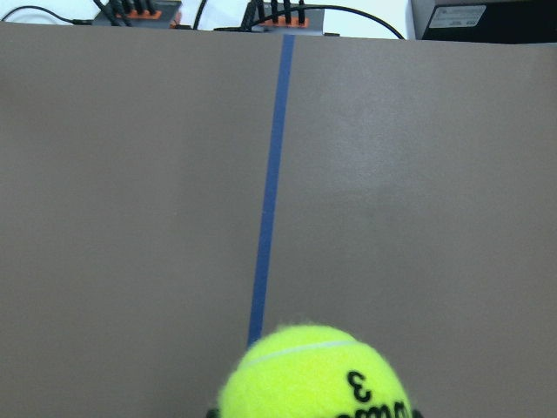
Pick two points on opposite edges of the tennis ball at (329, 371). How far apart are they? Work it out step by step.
Real span ≈ 5.7 cm
Opposite edges: (234, 371), (393, 371)
Span in the image = 393 - 234 = 159 px
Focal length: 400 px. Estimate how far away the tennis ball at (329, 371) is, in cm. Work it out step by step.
Depth = focal length · real span / span in the image = 400 · 5.7 / 159 = 14.3 cm
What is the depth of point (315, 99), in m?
0.36
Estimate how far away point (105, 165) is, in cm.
35.8
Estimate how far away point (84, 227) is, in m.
0.34
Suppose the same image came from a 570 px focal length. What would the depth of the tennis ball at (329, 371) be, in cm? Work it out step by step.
Depth = focal length · real span / span in the image = 570 · 5.7 / 159 = 20.4 cm
